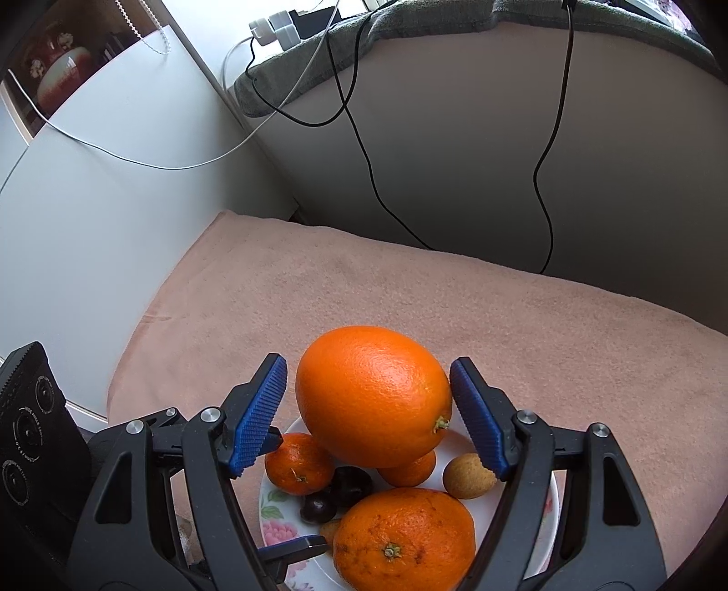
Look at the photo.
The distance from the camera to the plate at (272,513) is 13.4 centimetres.
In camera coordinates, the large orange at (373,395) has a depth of 9.0 centimetres.
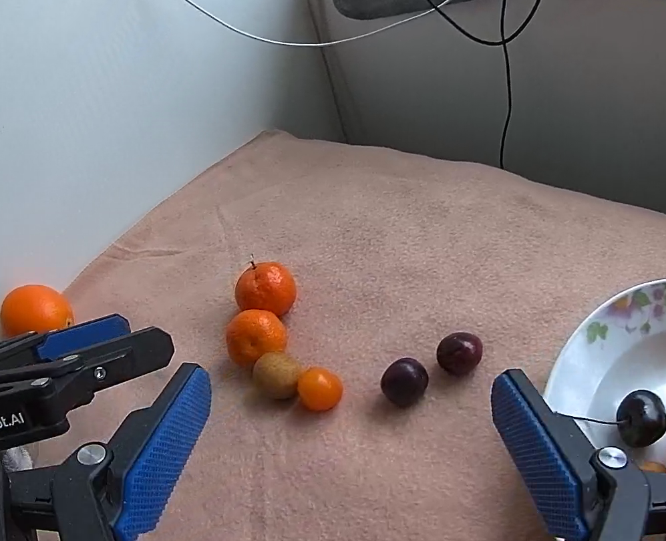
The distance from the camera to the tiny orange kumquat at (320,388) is 20.4 centimetres.
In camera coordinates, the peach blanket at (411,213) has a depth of 31.1 centimetres.
